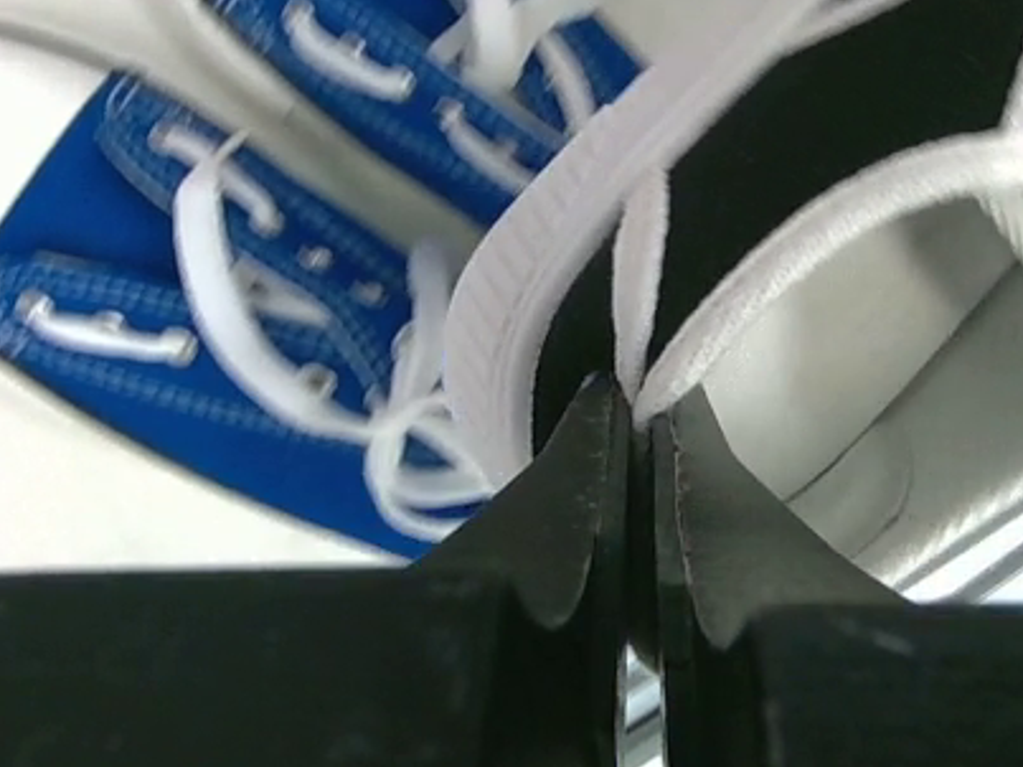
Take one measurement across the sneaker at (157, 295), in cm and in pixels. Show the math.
Real size: about 7.7 cm
Endpoints: (88, 413), (245, 149)
Size in the image = sqrt((245 - 88)^2 + (413 - 149)^2) = 307 px
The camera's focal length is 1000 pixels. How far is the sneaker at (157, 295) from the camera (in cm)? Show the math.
Distance = focal length * real size / size in the image = 1000 * 7.7 / 307 = 25.1 cm
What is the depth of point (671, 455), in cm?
10.8
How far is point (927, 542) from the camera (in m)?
0.15
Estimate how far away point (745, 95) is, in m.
0.14
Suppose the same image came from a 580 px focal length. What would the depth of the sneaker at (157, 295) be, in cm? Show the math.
Distance = focal length * real size / size in the image = 580 * 7.7 / 307 = 14.5 cm
